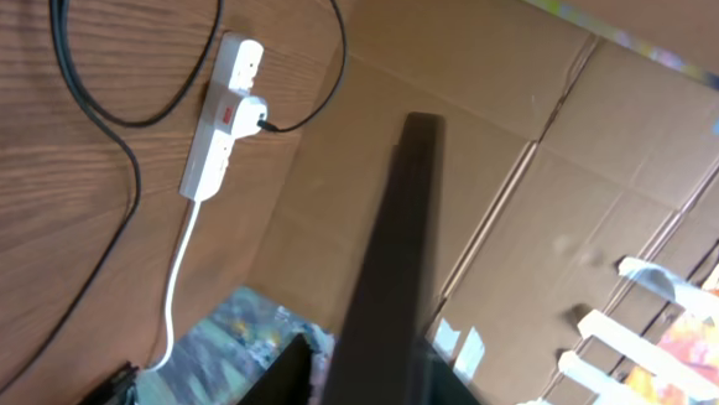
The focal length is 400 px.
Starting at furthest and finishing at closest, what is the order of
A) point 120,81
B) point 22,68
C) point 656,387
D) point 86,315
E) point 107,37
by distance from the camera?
point 656,387 → point 86,315 → point 120,81 → point 107,37 → point 22,68

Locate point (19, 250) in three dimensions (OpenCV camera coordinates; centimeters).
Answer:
(-27.5, 3.9, 32.4)

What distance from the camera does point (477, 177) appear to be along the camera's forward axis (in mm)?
835

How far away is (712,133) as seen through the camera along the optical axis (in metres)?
0.726

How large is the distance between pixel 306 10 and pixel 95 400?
623 mm

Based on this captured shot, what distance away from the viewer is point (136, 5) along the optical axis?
0.321 metres

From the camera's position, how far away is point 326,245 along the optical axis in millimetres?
948

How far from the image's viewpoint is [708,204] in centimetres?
75.1

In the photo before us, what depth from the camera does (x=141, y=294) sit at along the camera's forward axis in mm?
543

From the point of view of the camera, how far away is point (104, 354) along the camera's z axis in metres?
0.523

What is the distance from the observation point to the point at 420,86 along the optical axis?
32.30 inches

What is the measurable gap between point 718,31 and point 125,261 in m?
0.962

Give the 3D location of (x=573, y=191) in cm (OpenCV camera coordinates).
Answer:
(43.1, -2.2, 79.9)

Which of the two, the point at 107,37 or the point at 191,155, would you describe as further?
the point at 191,155

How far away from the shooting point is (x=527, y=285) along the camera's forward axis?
86.1 cm

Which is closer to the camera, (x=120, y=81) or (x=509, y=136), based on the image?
(x=120, y=81)

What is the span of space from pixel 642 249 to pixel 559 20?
47.9 cm

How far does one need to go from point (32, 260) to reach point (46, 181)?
0.078 m

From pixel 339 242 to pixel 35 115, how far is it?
27.40 inches

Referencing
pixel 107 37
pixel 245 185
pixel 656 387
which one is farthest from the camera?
pixel 656 387

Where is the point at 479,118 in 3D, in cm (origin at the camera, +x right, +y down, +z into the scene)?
(24.2, -16.9, 80.9)

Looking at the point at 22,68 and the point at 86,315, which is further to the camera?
the point at 86,315

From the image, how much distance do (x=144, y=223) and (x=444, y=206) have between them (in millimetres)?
586
